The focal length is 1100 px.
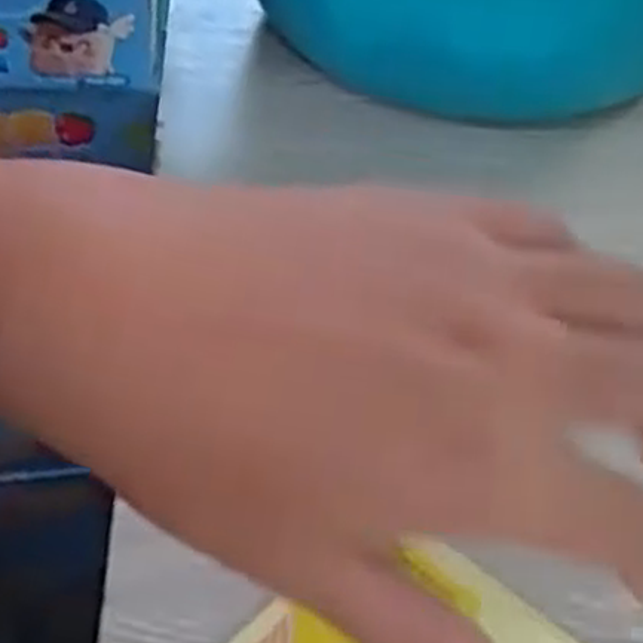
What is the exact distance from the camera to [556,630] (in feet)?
0.998

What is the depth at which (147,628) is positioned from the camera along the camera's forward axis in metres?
0.304

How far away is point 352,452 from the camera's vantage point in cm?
21.8

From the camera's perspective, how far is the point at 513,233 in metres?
0.248

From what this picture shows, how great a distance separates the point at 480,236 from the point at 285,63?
0.928 feet

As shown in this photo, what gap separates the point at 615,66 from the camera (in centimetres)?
42.8

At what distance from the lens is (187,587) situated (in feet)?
1.023

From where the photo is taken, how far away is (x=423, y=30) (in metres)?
0.422

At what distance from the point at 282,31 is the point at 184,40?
48 mm

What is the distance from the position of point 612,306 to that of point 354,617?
0.289ft

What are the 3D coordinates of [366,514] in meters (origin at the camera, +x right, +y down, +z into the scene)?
(0.009, 0.038, 0.225)

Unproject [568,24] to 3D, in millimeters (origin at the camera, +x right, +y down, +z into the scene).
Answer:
(92, -111, 398)

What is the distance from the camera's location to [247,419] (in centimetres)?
22.0

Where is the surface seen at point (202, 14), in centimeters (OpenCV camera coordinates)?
(-5.8, -15.1, 53.7)

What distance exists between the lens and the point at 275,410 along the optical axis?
0.719ft

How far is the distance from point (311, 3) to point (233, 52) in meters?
0.065
